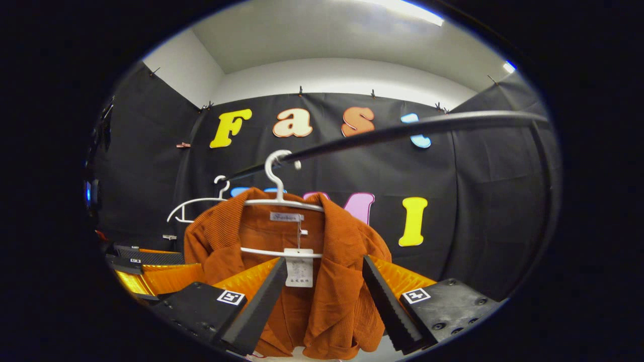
The depth of the black rail at pixel (402, 130) is 138 mm.
The rust-orange corduroy jacket at pixel (322, 291) and the spot at (223, 205) are 229 mm apart.
When the rust-orange corduroy jacket at pixel (322, 291) and the spot at (402, 196) are compared by distance to the camera, the closer is the rust-orange corduroy jacket at pixel (322, 291).
Of the spot at (223, 205) and the spot at (309, 164), the one sitting further away is the spot at (309, 164).
Measured from the camera, the spot at (307, 71) is 1361 mm away.
Of the spot at (310, 237) and the spot at (395, 155), the more remote from the camera is the spot at (395, 155).
The camera sees the spot at (235, 158) at a depth of 811 mm.
The real-world distance between the black rail at pixel (402, 130) and the spot at (310, 237) is approximately 225 mm.
